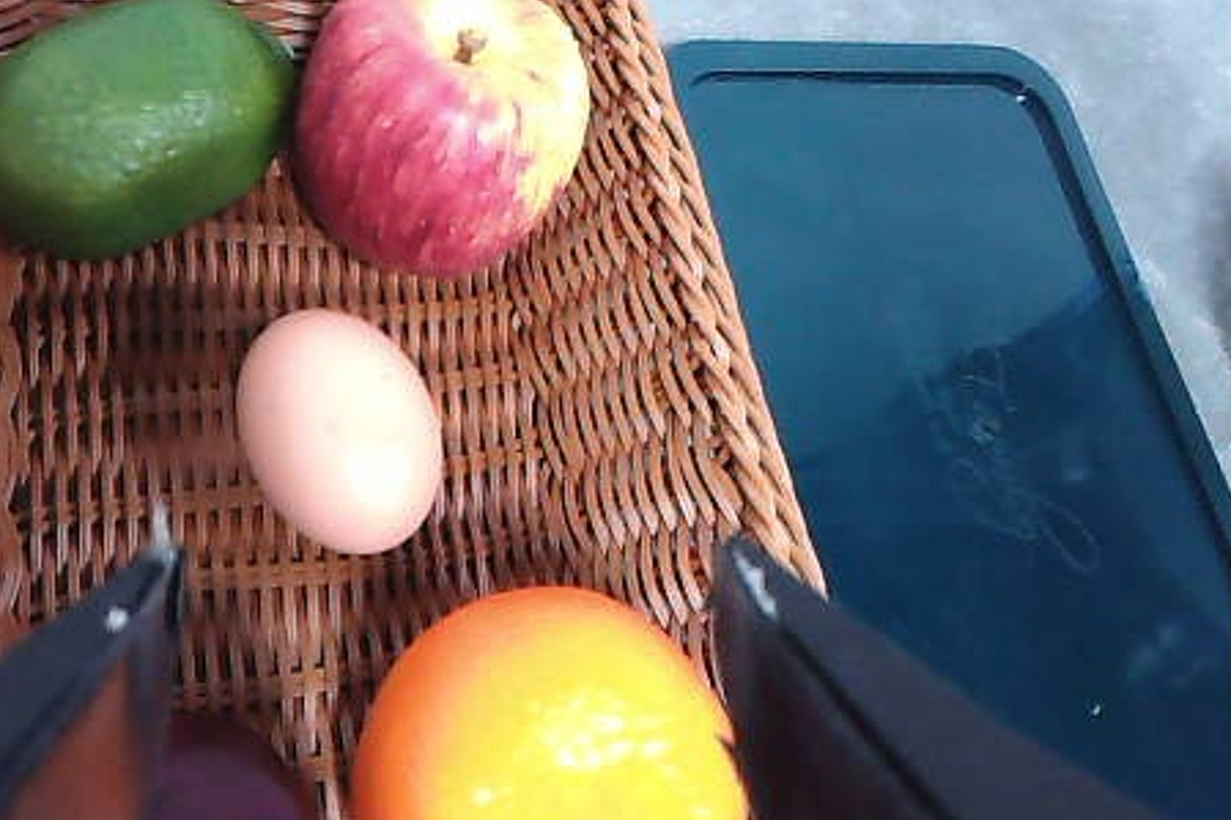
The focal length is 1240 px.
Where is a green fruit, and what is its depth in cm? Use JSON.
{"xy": [124, 124], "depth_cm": 27.2}
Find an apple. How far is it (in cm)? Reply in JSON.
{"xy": [445, 83], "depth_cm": 27.9}
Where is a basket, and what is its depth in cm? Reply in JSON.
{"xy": [15, 404], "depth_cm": 29.0}
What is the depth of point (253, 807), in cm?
21.6
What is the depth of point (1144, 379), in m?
0.41
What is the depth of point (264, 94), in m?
0.29
